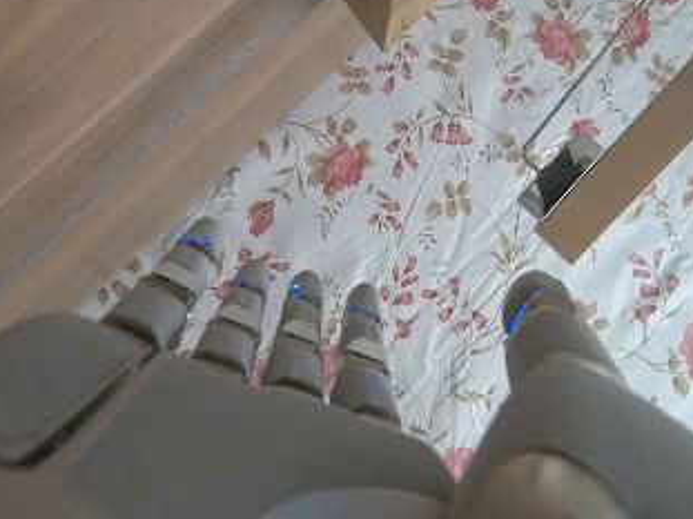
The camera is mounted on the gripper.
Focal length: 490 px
camera to pixel (328, 219) distance pls
Roughly is fine.
About 66 cm
is pixel (620, 361) closer than 170 cm to the camera
Yes
Is the gap between the camera and pixel (475, 375) smaller than 35 cm?
No
How do pixel (667, 199) and pixel (157, 92) compare, which is closer to the camera?
Pixel (157, 92)
Could you check if pixel (32, 301) is closer to the camera than 22 cm?
No
